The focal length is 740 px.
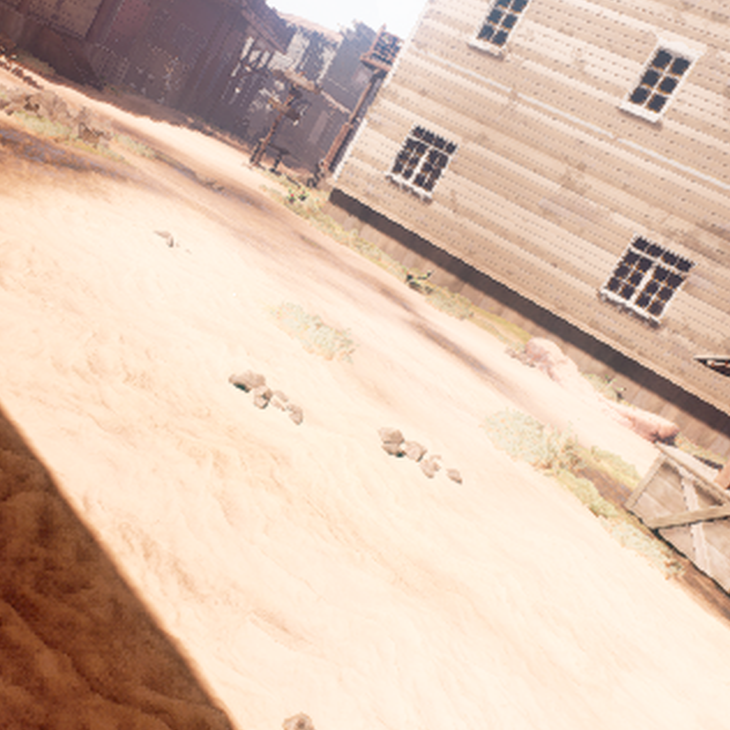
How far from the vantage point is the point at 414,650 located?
149 inches

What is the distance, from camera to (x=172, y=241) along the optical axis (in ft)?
27.4

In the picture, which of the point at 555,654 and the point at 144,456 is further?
the point at 555,654

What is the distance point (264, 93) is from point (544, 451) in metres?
43.2

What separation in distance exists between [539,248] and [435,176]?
3232 millimetres

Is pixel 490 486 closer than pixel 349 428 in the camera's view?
No

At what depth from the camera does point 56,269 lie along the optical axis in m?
5.66

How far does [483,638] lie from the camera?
166 inches

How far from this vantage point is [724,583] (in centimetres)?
785

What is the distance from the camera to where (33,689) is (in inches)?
94.1

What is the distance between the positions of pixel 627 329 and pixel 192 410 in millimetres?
14274

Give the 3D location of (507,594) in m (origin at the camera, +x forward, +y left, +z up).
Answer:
(4.83, -0.83, -1.36)

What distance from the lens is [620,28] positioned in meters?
16.9

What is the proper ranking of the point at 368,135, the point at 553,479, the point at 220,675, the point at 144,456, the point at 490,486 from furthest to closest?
the point at 368,135 → the point at 553,479 → the point at 490,486 → the point at 144,456 → the point at 220,675

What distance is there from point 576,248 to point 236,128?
1882 cm

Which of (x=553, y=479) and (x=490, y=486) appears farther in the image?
(x=553, y=479)

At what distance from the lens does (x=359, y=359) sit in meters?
8.09

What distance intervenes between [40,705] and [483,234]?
55.6ft

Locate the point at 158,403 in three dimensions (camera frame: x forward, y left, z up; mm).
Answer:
(4639, 1329, -227)

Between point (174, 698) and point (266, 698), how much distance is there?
40cm

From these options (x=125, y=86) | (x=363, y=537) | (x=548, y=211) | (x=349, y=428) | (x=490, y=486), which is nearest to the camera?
(x=363, y=537)

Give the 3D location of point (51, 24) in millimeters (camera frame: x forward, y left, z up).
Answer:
(20550, 9533, 10376)

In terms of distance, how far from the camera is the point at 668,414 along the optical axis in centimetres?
1715
